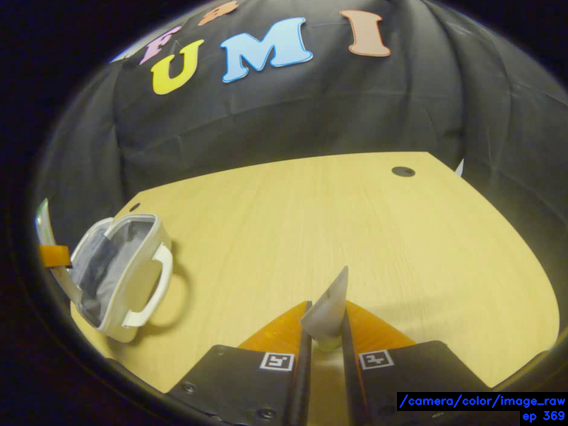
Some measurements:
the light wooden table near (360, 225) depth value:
0.28 m.
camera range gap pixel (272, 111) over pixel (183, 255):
0.31 m.
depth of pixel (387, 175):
0.39 m.
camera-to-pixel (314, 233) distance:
0.29 m.
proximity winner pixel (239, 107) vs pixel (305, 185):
Pixel (305, 185).
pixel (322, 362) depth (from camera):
0.12 m.
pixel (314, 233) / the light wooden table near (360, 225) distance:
0.07 m.
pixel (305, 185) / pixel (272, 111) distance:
0.42 m.
